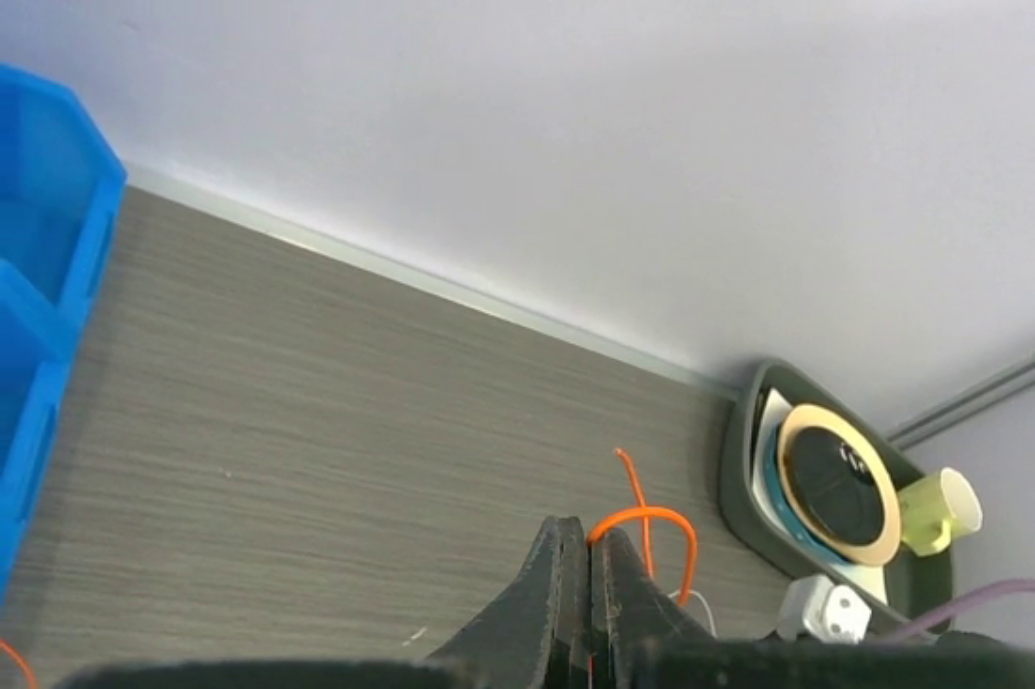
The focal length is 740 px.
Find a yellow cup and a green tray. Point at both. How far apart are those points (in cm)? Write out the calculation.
Yellow cup: pixel (942, 507), depth ≈ 86.9 cm
Green tray: pixel (915, 581), depth ≈ 92.9 cm
Difference in the image plane ≈ 9.8 cm
Depth difference = 92.9 − 86.9 = 6.0 cm
Straight-line distance = √(difference in the image plane² + depth difference²) = √(9.8² + 6.0²) = 11.5 cm
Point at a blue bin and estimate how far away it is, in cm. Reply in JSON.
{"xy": [61, 173], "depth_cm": 49.0}
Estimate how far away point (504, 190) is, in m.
0.645
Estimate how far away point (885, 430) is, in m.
1.072
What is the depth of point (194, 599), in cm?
46.8
